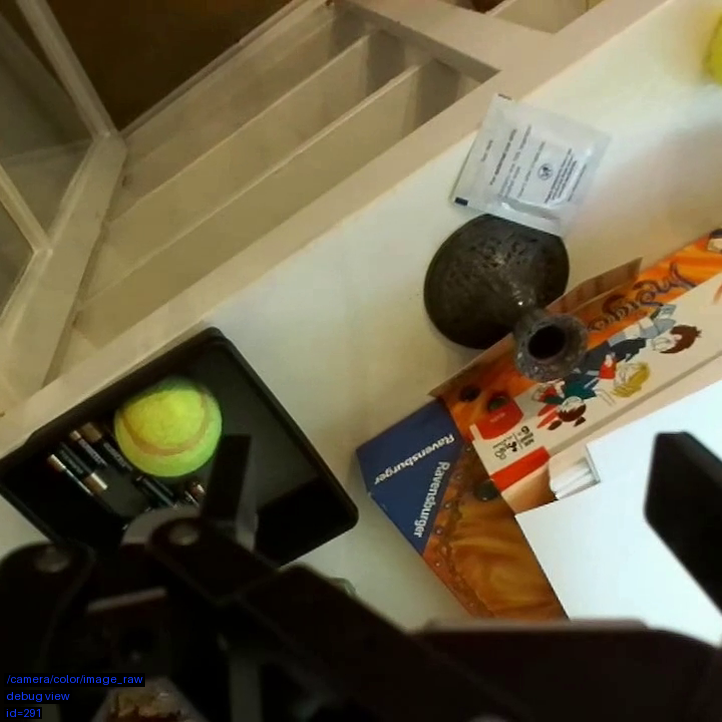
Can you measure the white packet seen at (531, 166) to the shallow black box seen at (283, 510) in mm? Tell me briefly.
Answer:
roughly 277mm
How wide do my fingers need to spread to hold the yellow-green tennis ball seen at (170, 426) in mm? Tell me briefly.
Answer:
About 63mm, judging by the image.
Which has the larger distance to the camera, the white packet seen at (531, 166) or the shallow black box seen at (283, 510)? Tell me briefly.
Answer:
The shallow black box is the farther one.
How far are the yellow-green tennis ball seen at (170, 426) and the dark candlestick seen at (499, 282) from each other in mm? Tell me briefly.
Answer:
roughly 217mm
